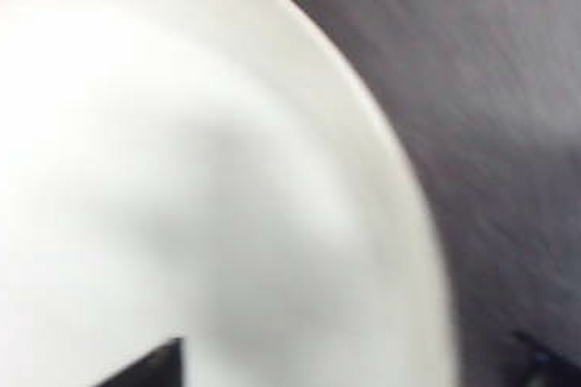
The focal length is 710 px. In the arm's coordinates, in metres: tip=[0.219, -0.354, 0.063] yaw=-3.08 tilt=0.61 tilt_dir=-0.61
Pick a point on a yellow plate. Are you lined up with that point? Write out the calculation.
Yellow plate: pixel (115, 277)
Spot straight below the gripper: (346, 359)
Offset right in the picture ≈ -0.095 m
Offset up in the picture ≈ 0.010 m
Picture right, in the arm's axes = (cos(yaw), sin(yaw)) = (cos(-3.08), sin(-3.08)) = (-0.998, -0.062)
Picture up, in the arm's axes = (-sin(yaw), cos(yaw)) = (0.062, -0.998)
Move = offset right × picture right + offset up × picture up = -0.095 × (-0.998, -0.062) + 0.010 × (0.062, -0.998) = (0.095, -0.004) m
Target = tip + move = (0.219, -0.354) + (0.095, -0.004) = (0.314, -0.358) m
Length of the move = √(0.095² + (-0.004)²) = 0.095 m
Lined up (within 0.02 m)? 0.095 ≥ 0.02, so no
